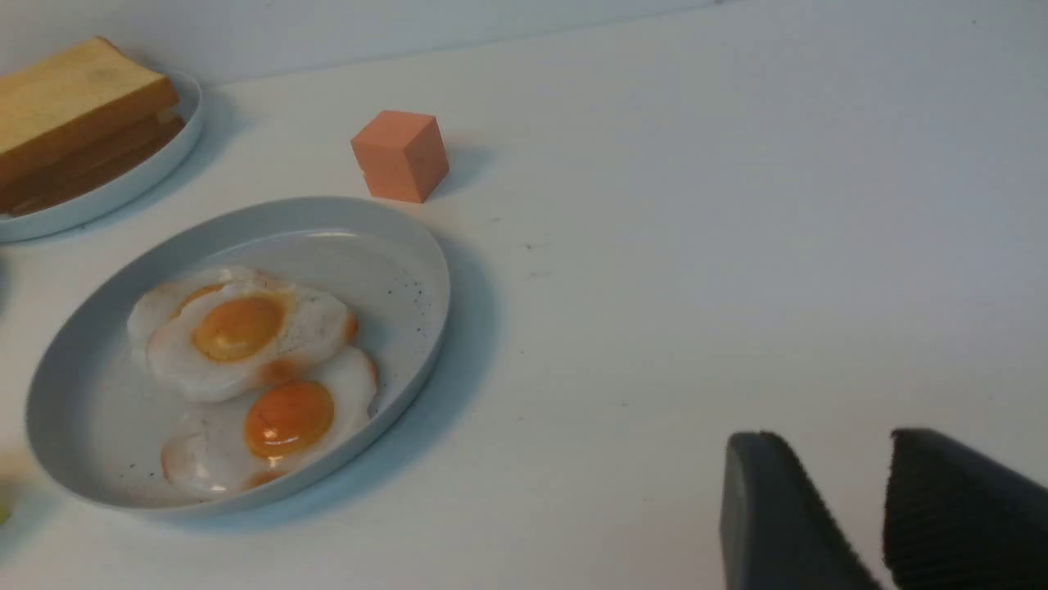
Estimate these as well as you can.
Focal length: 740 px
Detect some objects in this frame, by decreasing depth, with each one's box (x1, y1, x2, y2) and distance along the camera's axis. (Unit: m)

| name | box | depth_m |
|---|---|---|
| bread slice | [0, 110, 183, 210] | 0.466 |
| bread slice | [0, 38, 178, 187] | 0.454 |
| bread slice | [0, 119, 183, 216] | 0.448 |
| gray plate | [0, 68, 204, 243] | 0.441 |
| orange cube | [351, 111, 449, 203] | 0.387 |
| fried egg | [127, 266, 276, 352] | 0.361 |
| gray plate | [25, 197, 450, 516] | 0.319 |
| fried egg | [146, 280, 358, 402] | 0.317 |
| fried egg | [161, 347, 377, 499] | 0.296 |

